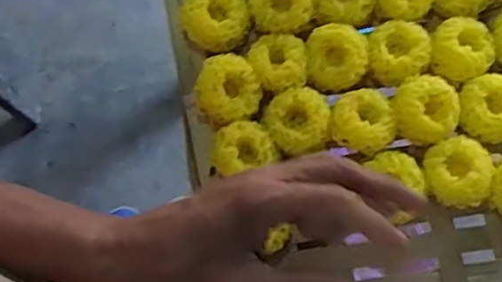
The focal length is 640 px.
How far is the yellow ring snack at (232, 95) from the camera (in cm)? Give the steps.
Opposite edges: (227, 53), (227, 124)
Real size: about 5.5 cm
Size in pixels = 124 - 53 = 71 px
Depth = focal length * real size / size in pixels = 640 * 5.5 / 71 = 49.6 cm
